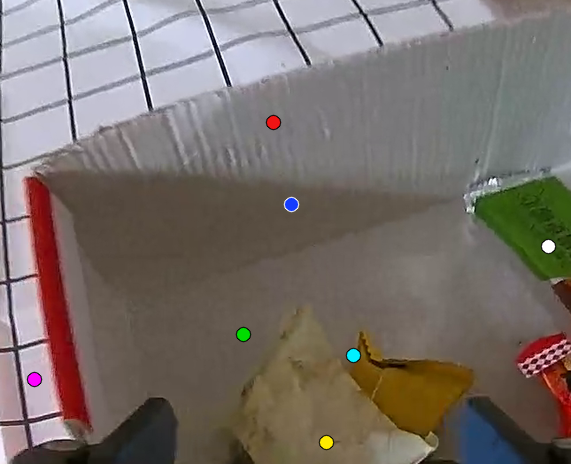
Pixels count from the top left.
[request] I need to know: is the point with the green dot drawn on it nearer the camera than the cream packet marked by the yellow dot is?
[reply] No.
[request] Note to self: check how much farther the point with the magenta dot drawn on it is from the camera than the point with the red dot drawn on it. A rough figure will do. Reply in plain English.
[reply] The depth of the point with the magenta dot drawn on it exceeds that of the point with the red dot drawn on it by 53 mm.
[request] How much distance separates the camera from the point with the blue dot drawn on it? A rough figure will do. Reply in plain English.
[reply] The estimated depth of the point with the blue dot drawn on it from the camera is 286 mm.
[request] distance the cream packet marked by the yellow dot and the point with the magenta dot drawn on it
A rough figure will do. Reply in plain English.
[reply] From the cream packet marked by the yellow dot to the point with the magenta dot drawn on it it is 154 mm.
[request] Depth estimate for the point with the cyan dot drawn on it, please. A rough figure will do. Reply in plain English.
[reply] The point with the cyan dot drawn on it has a depth from the camera of 287 mm.
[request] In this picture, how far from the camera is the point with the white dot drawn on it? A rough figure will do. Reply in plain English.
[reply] From the lens, the point with the white dot drawn on it is about 263 mm away.
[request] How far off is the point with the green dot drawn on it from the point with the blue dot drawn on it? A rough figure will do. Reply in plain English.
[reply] The point with the green dot drawn on it lies at a distance from the point with the blue dot drawn on it of about 63 mm.
